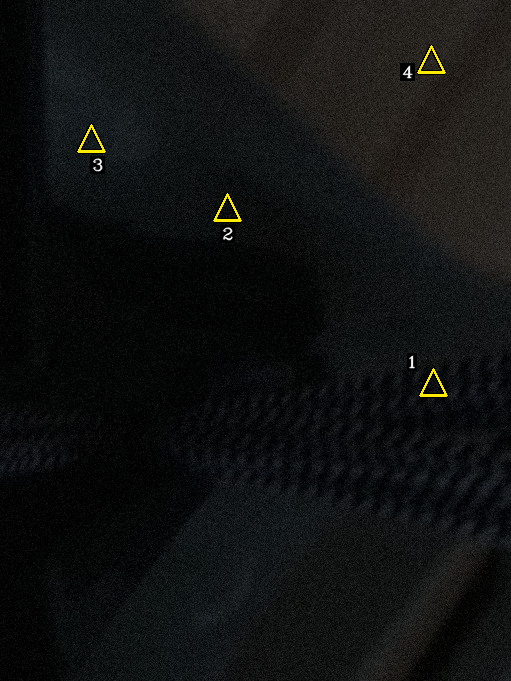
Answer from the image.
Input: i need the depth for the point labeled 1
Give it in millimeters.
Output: 74 mm or so.
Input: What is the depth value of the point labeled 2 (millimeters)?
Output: It's roughly 166 mm from the lens.
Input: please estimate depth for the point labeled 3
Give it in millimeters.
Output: Maybe 159 mm.
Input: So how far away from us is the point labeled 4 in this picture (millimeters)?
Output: Around 174 mm.
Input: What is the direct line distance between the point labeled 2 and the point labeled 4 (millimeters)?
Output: They're about 68 mm apart.
